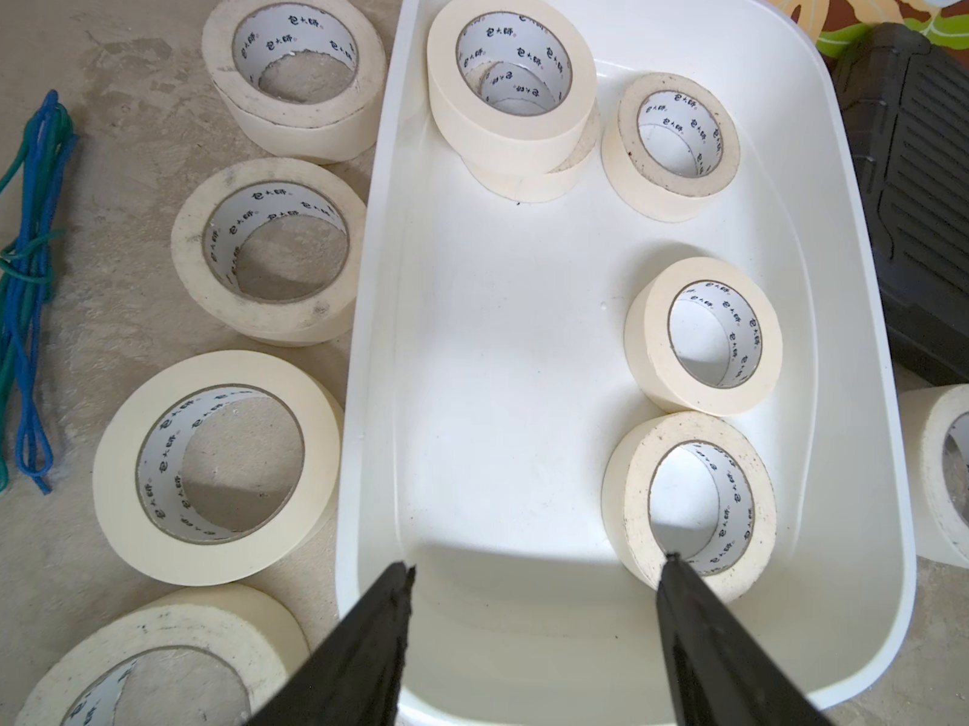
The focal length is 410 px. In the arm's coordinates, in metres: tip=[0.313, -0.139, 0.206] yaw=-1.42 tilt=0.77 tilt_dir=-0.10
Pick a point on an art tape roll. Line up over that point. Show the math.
Art tape roll: pixel (166, 540)
Going straight down, the gripper lands at: (477, 516)
Gap right in the image ≈ -0.161 m
Gap up in the image ≈ -0.006 m
Image right, in the arm's axes = (cos(yaw), sin(yaw)) = (cos(-1.42), sin(-1.42)) = (0.150, -0.989)
Image up, in the arm's axes = (-sin(yaw), cos(yaw)) = (0.989, 0.150)
Move = gap right × image right + gap up × image up = -0.161 × (0.150, -0.989) + (-0.006) × (0.989, 0.150) = (-0.030, 0.158) m
Goal = tip + move = (0.313, -0.139) + (-0.030, 0.158) = (0.283, 0.019) m
Distance to move = √((-0.030)² + 0.158²) = 0.161 m
Lined up to begin with (within 0.02 m)? 0.161 ≥ 0.02, so no
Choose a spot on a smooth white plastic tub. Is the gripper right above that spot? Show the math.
Smooth white plastic tub: pixel (493, 397)
Going straight down, the gripper lands at: (477, 516)
Gap right in the image ≈ 0.009 m
Gap up in the image ≈ 0.077 m
Image right, in the arm's axes = (cos(yaw), sin(yaw)) = (cos(-1.42), sin(-1.42)) = (0.150, -0.989)
Image up, in the arm's axes = (-sin(yaw), cos(yaw)) = (0.989, 0.150)
Move = gap right × image right + gap up × image up = 0.009 × (0.150, -0.989) + 0.077 × (0.989, 0.150) = (0.078, 0.003) m
Goal = tip + move = (0.313, -0.139) + (0.078, 0.003) = (0.391, -0.136) m
Distance to move = √(0.078² + 0.003²) = 0.078 m
Lined up (within 0.02 m)? 0.078 ≥ 0.02, so no
